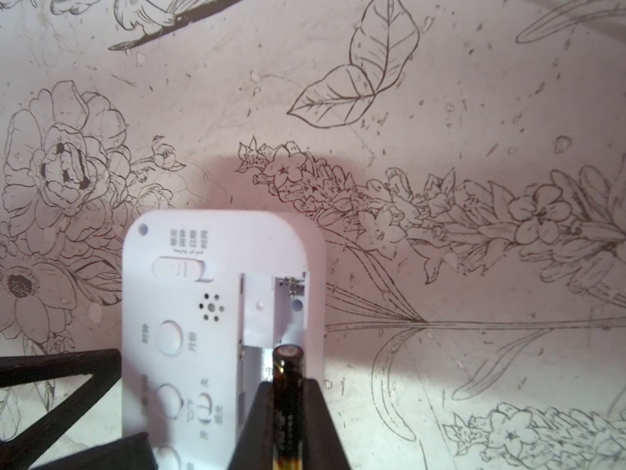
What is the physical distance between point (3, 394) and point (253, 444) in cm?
24.1

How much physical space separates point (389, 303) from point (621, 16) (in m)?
0.133

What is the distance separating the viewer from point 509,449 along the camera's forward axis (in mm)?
127

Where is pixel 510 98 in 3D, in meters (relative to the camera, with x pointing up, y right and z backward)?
(0.052, 0.080, -0.124)

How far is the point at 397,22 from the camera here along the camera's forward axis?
13.0cm

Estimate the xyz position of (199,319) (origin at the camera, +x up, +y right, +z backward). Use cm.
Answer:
(-2.8, -4.2, -9.9)

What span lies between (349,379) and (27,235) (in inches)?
8.65

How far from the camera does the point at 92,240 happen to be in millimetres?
162

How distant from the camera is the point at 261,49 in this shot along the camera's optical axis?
141mm

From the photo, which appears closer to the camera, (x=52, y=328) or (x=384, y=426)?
(x=384, y=426)

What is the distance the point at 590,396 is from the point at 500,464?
4.3cm

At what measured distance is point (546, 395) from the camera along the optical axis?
4.90 inches

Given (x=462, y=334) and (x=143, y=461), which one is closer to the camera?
(x=143, y=461)

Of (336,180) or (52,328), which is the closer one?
(336,180)

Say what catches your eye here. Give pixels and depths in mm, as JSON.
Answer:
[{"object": "black battery", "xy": [286, 408], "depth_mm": 84}, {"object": "white alarm", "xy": [191, 320], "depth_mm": 100}]

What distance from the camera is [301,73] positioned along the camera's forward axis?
0.138 metres

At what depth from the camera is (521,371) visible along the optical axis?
126 mm

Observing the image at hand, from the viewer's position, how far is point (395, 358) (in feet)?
0.440
